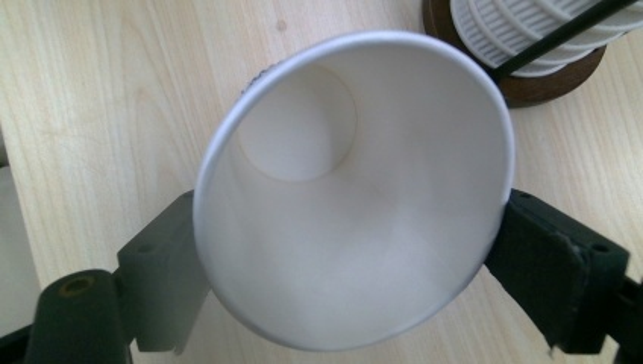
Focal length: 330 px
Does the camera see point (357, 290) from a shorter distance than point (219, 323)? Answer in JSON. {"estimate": true}
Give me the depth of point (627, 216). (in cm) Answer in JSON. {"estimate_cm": 19.3}
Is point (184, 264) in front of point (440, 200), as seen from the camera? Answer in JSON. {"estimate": true}
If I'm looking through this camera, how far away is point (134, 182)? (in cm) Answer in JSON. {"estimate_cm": 16.8}
